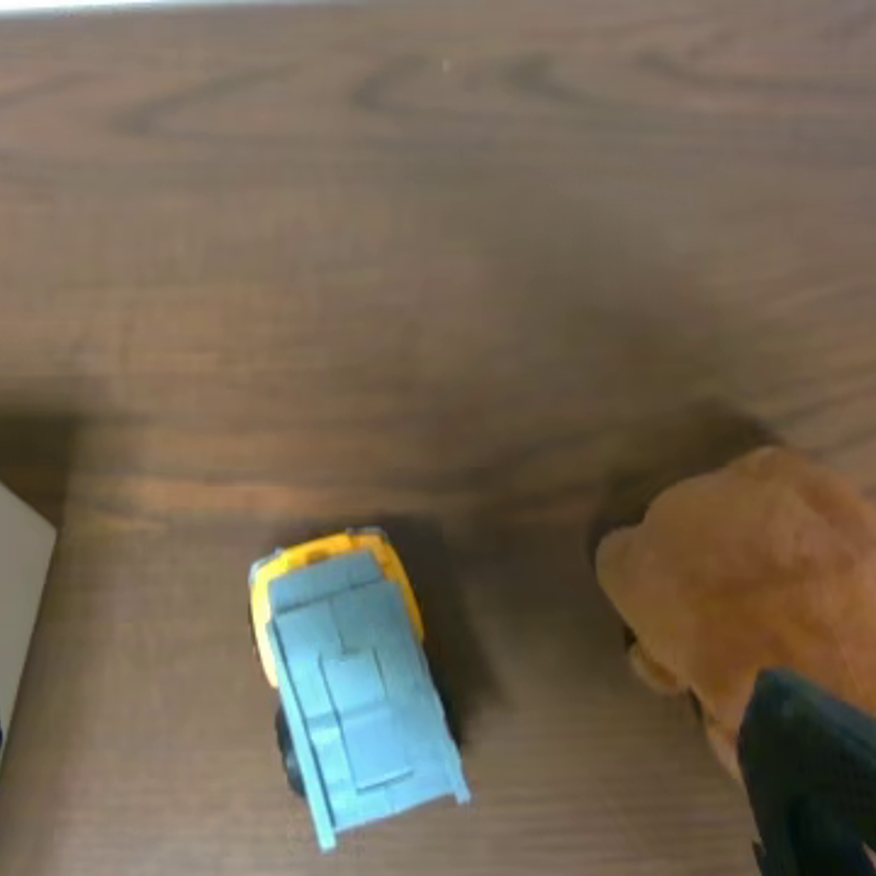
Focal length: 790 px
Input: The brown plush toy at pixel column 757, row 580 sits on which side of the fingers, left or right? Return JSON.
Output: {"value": "right"}
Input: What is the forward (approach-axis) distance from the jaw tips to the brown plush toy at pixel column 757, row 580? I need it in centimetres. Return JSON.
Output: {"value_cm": 13.1}
